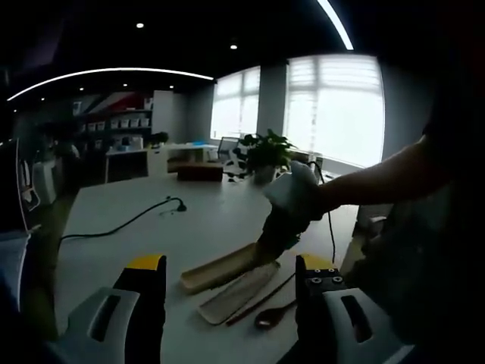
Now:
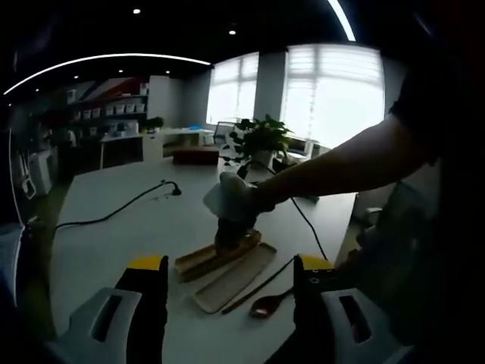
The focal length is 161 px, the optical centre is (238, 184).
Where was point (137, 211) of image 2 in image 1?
[143, 226]
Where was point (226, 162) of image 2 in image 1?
[231, 178]
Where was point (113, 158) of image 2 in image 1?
[118, 173]
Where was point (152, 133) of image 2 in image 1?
[157, 148]
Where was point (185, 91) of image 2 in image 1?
[189, 106]
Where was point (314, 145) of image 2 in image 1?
[317, 158]
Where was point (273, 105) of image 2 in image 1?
[275, 119]
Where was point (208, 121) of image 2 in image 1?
[212, 136]
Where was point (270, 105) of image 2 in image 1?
[273, 119]
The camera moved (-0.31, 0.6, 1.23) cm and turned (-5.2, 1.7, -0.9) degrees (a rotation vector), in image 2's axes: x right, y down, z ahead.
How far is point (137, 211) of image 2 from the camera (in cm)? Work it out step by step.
Match in image 1: (143, 226)
Lens distortion: too large to triangulate
Depth by eye: about 46.8 cm
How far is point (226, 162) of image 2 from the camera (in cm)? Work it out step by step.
Match in image 1: (231, 178)
Lens distortion: small
Without the rotation = (231, 178) rotated by (5.2, -1.7, 0.9) degrees = (226, 163)
Shift in y = 163 - 162 = 1 px, too small to triangulate
Depth by eye: about 106.4 cm
